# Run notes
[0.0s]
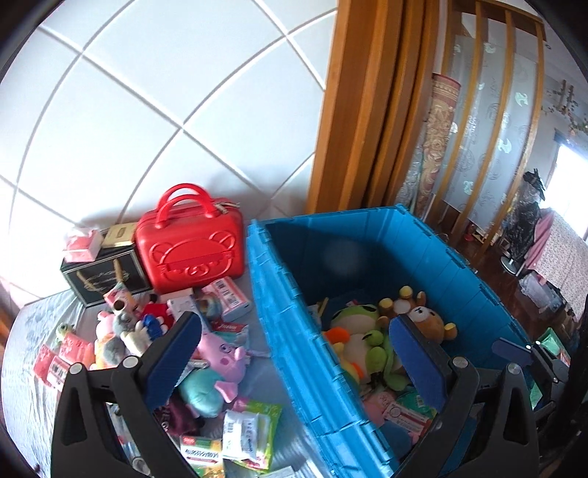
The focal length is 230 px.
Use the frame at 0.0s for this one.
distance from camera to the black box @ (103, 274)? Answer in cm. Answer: Somewhere near 48.0cm.
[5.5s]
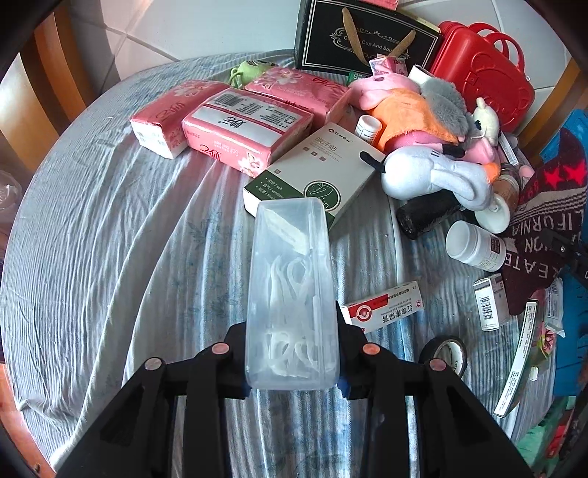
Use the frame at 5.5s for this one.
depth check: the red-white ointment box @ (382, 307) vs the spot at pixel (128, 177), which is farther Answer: The spot at pixel (128, 177) lies farther out.
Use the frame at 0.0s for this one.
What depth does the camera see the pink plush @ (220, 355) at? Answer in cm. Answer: I'd estimate 43.0cm.
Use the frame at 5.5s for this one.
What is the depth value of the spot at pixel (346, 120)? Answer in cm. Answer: That's 28.4cm.
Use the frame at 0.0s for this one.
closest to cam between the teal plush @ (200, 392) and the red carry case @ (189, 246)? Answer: The teal plush is in front.
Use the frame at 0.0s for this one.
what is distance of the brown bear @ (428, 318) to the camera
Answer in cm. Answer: It's about 42.0cm away.
